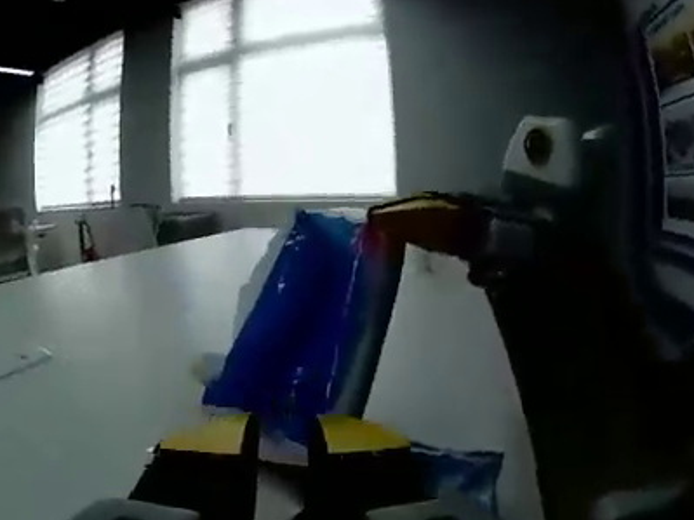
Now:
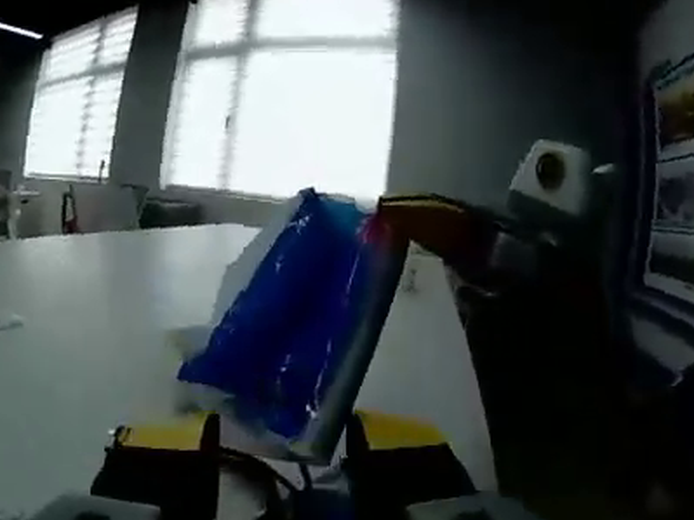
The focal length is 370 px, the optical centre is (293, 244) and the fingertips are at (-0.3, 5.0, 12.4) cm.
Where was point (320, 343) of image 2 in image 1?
[328, 353]
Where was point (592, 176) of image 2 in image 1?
[581, 144]
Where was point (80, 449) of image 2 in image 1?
[118, 469]
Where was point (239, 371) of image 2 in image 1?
[254, 390]
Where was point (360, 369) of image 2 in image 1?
[369, 372]
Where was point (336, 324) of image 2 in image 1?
[340, 334]
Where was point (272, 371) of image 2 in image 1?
[285, 385]
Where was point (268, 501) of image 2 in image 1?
[305, 499]
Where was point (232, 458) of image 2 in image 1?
[264, 462]
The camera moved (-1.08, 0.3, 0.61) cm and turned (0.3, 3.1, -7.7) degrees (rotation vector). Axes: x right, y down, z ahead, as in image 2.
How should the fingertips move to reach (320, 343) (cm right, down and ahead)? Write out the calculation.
Same point in image 1: (328, 353)
Lens distortion: small
Without the rotation = (328, 353) rotated by (-0.3, -3.1, 7.7) degrees = (293, 357)
Parallax in x = 293 - 320 = -27 px
Pixels from centre = 293 - 293 = 0 px
Depth = (focal length * move right - pixels from centre * move ahead) / parallax = (370 * (-1.08) - 0 * 0.61) / (-27) = (-399.6 - 0) / (-27) = -399.6 / (-27) = 14.8 cm
Right of the camera = (x - centre x) * depth / focal length = (320 - 293) * 14.8 / 370 = 1.1 cm
Down from the camera = (y - centre y) * depth / focal length = (343 - 244) * 14.8 / 370 = 4.0 cm
From the fingertips = (right, down, depth) - fingertips = (1.1, 4.0, 14.8) - (-0.3, 5.0, 12.4) = (1.4, -1.0, 2.4) cm
If I closed now, would that point be between the fingertips? no
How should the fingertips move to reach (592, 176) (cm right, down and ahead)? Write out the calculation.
Same point in image 1: (581, 144)
Lens distortion: significant, but it mostly cancels in the depth
Without the rotation = (581, 144) rotated by (-0.3, -3.1, 7.7) degrees = (560, 187)
Parallax in x = 560 - 592 = -32 px
Pixels from centre = 560 - 293 = 267 px
Depth = (focal length * move right - pixels from centre * move ahead) / parallax = (370 * (-1.08) - 267 * 0.61) / (-32) = (-399.6 - 162.87) / (-32) = -562.47 / (-32) = 17.6 cm
Right of the camera ~ 19.2 cm
Down from the camera ~ -4.3 cm
From the fingertips = (right, down, depth) - fingertips = (19.2, -4.3, 17.6) - (-0.3, 5.0, 12.4) = (19.5, -9.3, 5.2) cm
If I closed now, would that point be between the fingertips? no
